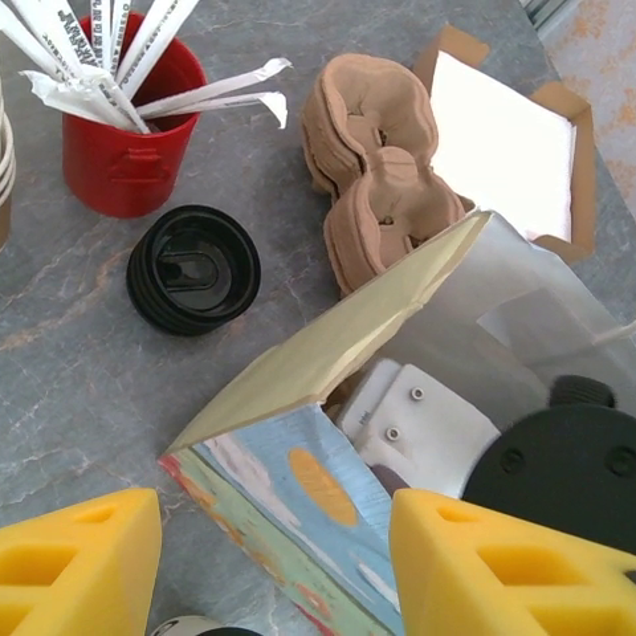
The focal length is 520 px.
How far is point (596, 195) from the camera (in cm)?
64.7
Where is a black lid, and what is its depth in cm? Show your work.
Position in the image: (192, 268)
Opposite edges: (147, 319), (240, 226)
Size in pixels = √((240 − 147)² + (319 − 226)²) = 132 px
True size ≈ 9.8 cm
Depth = focal length × true size / size in pixels = 520 × 9.8 / 132 = 38.6 cm
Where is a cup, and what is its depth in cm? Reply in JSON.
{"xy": [119, 171], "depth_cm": 35.6}
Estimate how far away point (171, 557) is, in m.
0.365
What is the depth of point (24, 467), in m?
0.351
